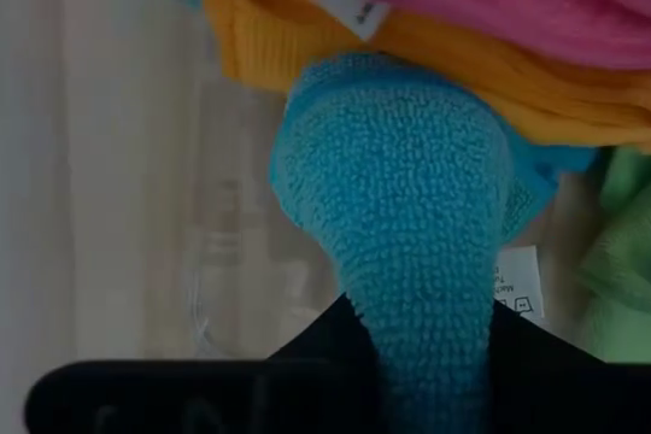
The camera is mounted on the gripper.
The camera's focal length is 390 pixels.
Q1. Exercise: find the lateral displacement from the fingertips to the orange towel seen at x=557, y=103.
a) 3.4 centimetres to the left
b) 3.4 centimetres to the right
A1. b)

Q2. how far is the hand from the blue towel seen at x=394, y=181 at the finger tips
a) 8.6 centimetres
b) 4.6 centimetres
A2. b)

